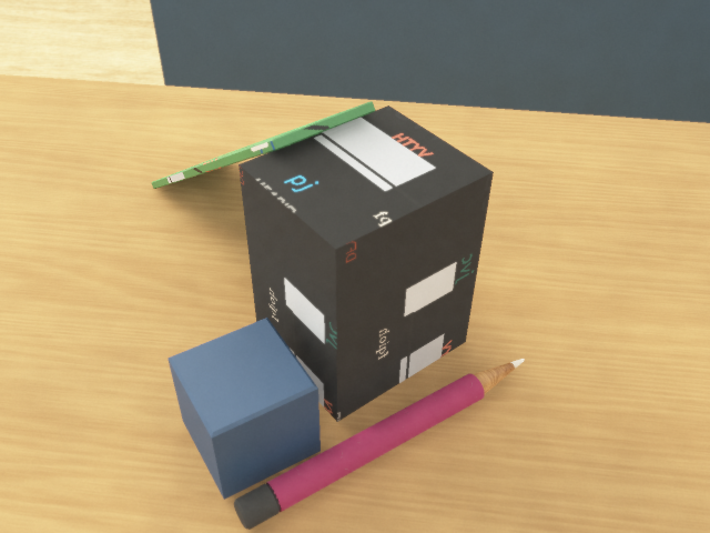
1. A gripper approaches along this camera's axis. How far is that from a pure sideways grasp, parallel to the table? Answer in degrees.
42
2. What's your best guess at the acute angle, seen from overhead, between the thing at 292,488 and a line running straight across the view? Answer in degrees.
33
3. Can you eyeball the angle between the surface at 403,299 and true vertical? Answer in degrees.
0
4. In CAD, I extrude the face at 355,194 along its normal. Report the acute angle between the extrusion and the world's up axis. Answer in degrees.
0
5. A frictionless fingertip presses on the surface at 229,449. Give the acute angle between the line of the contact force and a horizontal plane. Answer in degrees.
0
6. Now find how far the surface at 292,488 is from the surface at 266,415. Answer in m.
0.03
